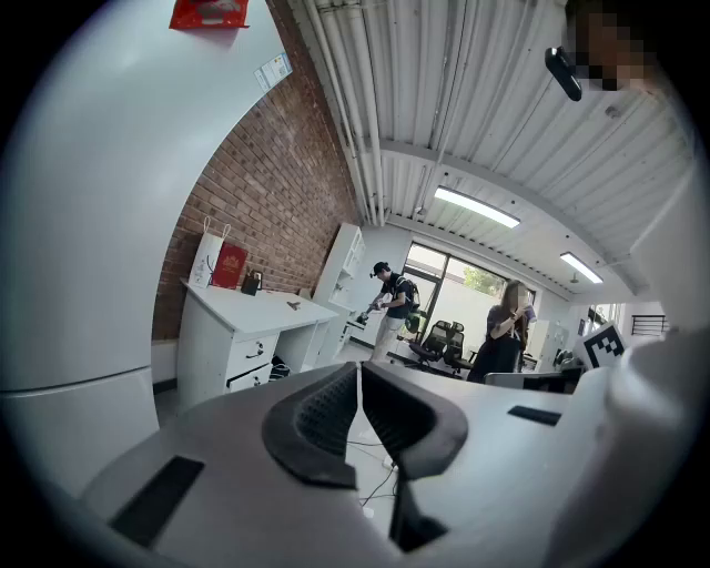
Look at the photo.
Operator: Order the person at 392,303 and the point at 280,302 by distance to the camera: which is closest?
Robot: point at 280,302
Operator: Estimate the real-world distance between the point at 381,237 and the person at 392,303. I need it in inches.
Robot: 73.9
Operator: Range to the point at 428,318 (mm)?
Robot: 3359
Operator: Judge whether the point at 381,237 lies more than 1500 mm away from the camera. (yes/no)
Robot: Yes.
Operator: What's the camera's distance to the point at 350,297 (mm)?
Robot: 3375
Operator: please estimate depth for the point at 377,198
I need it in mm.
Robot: 2434
